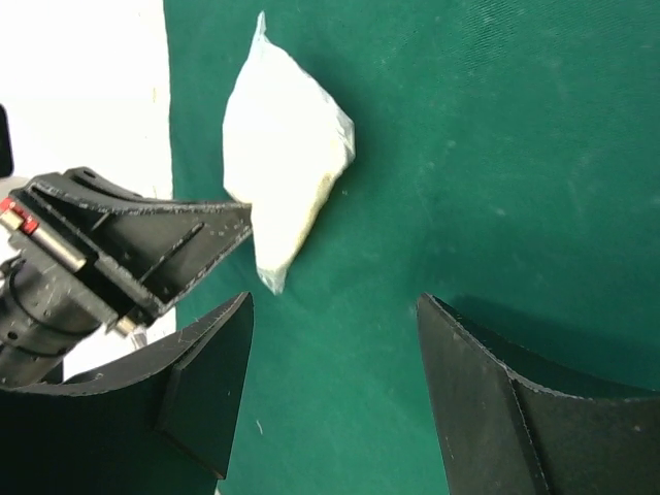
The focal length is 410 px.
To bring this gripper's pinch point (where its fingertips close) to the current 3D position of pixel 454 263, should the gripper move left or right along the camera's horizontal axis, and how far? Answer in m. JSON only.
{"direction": "right", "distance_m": 0.044}

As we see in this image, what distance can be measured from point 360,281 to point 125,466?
139 mm

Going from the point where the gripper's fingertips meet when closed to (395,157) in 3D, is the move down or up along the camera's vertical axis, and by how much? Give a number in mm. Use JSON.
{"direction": "up", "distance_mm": 57}

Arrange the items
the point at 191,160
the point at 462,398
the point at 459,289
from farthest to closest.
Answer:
1. the point at 191,160
2. the point at 459,289
3. the point at 462,398

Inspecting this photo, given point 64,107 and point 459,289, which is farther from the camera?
point 64,107

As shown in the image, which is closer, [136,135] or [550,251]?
[550,251]

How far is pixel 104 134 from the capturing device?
0.512 metres

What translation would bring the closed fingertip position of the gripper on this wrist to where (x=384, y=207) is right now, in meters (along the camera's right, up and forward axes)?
(0.021, 0.037, 0.023)

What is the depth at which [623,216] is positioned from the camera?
104mm

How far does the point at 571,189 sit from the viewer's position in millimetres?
113

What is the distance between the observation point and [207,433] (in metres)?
0.097

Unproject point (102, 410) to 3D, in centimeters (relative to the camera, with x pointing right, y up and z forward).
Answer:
(-3.2, -2.1, 5.4)

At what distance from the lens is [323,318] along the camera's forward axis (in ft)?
0.736

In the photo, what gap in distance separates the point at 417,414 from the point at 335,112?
134 millimetres

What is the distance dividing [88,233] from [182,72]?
0.169 m

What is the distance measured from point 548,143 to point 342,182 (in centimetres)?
9.5

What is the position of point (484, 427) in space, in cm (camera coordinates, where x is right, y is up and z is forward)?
(3.0, -3.5, 8.2)

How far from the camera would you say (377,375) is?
0.641 feet

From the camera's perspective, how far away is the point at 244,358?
0.133 metres

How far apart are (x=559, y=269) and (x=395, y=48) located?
9.9 centimetres

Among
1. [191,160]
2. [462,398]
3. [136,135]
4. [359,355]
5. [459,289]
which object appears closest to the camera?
[462,398]

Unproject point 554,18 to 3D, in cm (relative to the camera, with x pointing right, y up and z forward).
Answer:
(5.9, 6.4, 10.9)

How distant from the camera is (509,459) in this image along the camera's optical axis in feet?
0.230

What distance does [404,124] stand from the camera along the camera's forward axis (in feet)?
0.511

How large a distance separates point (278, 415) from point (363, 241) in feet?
0.552

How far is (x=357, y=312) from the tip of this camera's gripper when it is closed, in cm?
5.2

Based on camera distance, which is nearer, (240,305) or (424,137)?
(240,305)
